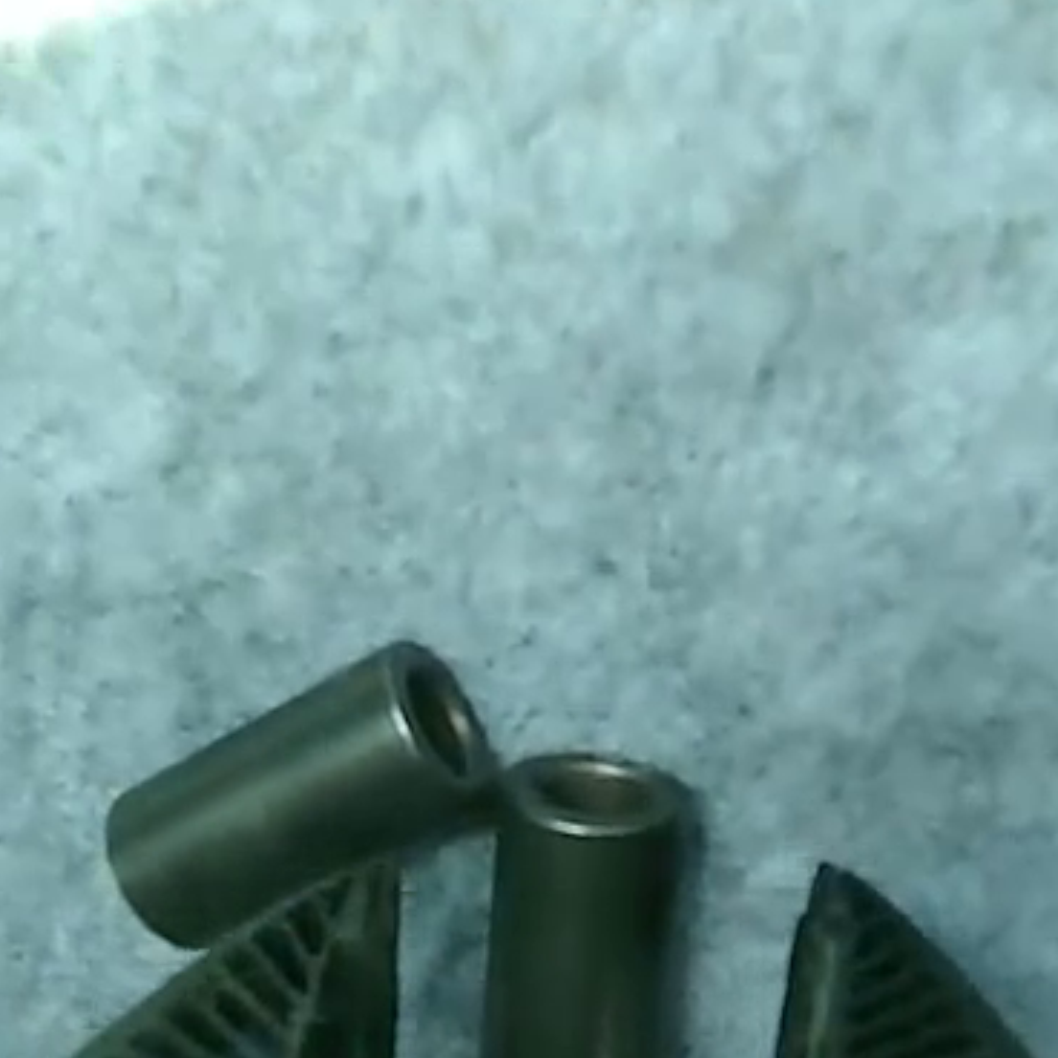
**Question:** Looking at the picture, what's the actual width of the dark cylindrical metal sleeve at (369, 763)? (Unit: metres)
**Answer:** 0.016 metres

**Question:** What distance separates the dark cylindrical metal sleeve at (369, 763) from the camera?
a) 0.208 metres
b) 0.115 metres
c) 0.377 metres
**Answer:** b

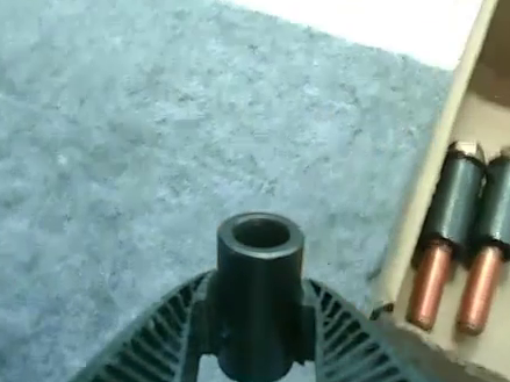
**Question:** What distance separates the copper bolt at (485, 268) from the camera?
a) 0.187 metres
b) 0.292 metres
**Answer:** a

